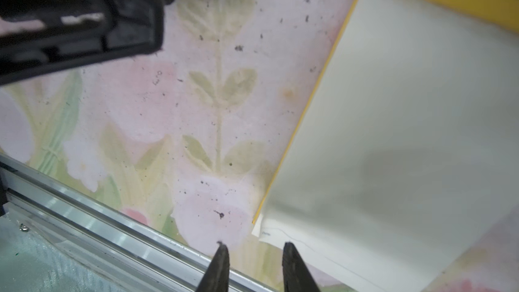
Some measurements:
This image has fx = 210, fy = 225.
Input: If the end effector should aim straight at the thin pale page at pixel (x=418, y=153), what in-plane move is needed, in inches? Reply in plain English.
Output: The horizontal and vertical correction to target the thin pale page at pixel (x=418, y=153) is 2.7 inches to the right and 1.7 inches up.
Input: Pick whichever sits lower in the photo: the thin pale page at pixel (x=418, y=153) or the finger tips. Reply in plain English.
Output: In the photo, the finger tips appear lower than the thin pale page at pixel (x=418, y=153).
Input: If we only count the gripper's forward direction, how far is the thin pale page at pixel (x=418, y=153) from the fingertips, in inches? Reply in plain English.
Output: The gripper's remaining advance to be level with the thin pale page at pixel (x=418, y=153) is 0.6 inches.
